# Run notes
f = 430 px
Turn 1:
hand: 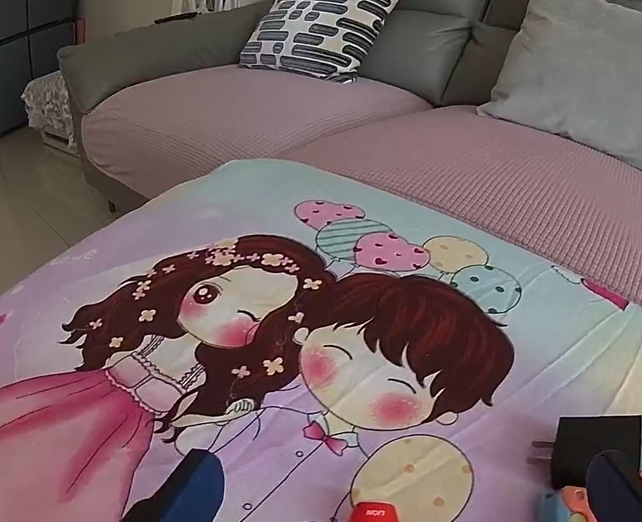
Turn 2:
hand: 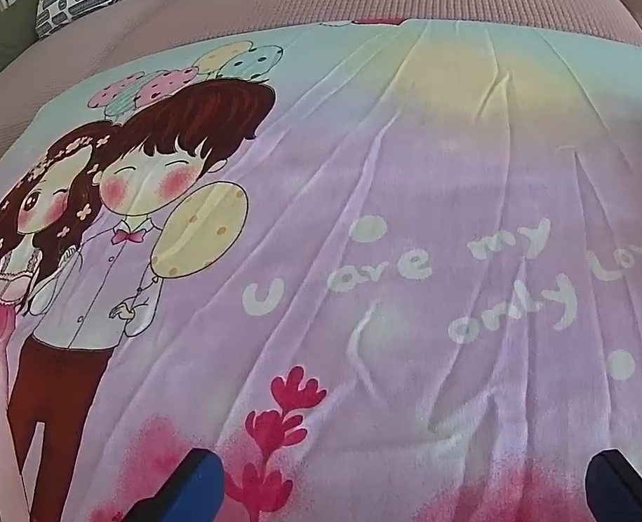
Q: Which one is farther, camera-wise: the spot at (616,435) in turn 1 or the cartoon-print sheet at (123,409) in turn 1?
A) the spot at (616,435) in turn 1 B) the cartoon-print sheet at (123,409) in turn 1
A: B
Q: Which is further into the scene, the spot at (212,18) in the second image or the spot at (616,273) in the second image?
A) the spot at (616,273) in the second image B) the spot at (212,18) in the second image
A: B
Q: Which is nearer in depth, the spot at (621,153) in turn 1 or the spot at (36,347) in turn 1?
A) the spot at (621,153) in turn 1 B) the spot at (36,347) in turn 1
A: B
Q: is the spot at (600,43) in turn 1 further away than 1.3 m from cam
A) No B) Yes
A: A
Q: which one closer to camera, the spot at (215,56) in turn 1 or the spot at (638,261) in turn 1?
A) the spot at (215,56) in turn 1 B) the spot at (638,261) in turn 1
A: B
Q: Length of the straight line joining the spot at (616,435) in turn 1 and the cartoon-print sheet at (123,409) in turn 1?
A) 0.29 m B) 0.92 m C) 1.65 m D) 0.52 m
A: A
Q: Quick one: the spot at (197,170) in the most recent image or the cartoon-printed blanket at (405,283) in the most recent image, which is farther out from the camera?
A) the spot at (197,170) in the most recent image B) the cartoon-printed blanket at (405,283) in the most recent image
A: A
